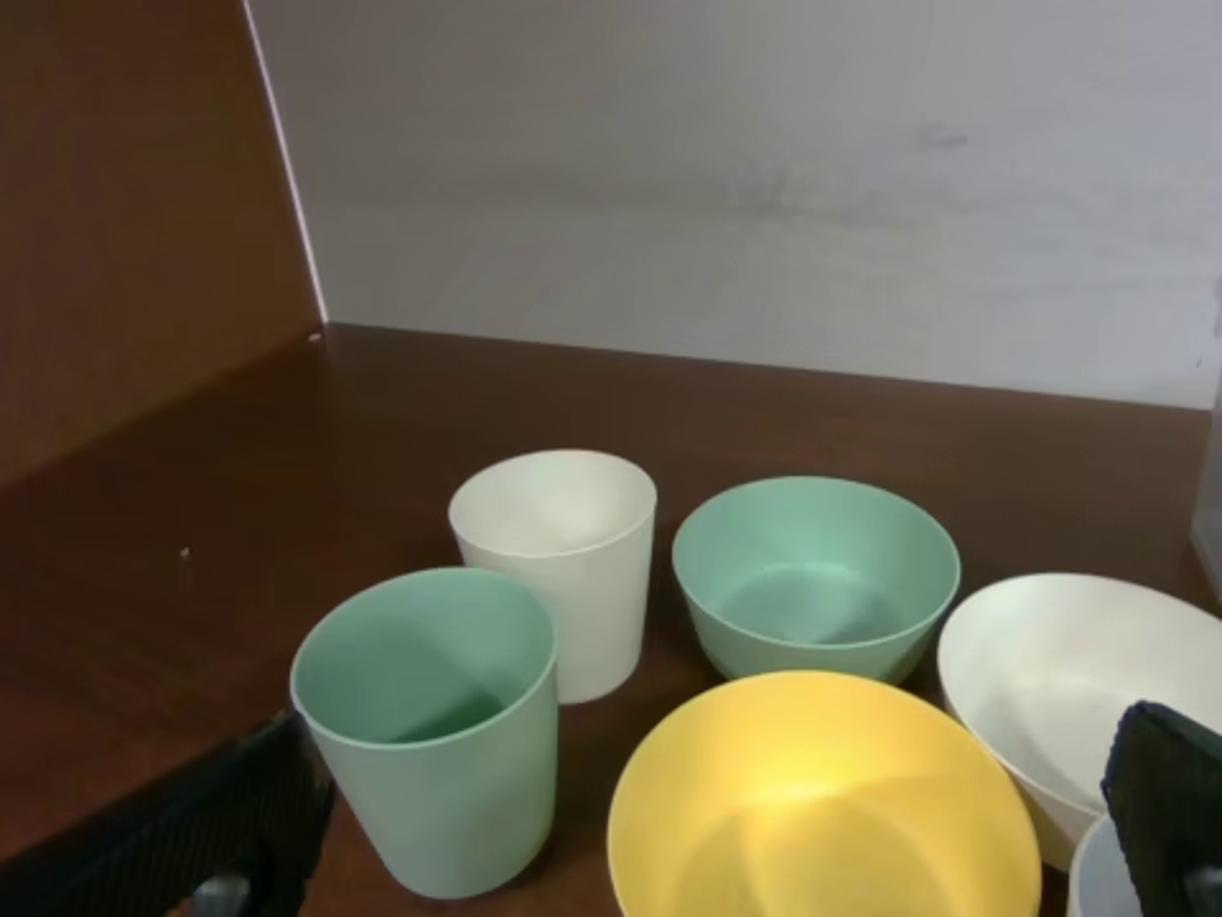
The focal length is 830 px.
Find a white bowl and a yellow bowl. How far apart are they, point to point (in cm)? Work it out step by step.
White bowl: at (1065, 645), depth: about 34.1 cm
Yellow bowl: at (810, 803), depth: about 28.7 cm
Offset in the image plane: about 11.9 cm
Depth offset = 34.1 - 28.7 = 5.4 cm
Distance = sqrt(offset in the image plane^2 + depth offset^2) = sqrt(11.9^2 + 5.4^2) = 13.1 cm
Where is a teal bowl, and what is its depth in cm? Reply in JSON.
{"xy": [815, 564], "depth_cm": 41.0}
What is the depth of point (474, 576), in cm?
27.3
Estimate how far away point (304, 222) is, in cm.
70.0
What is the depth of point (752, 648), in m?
0.306
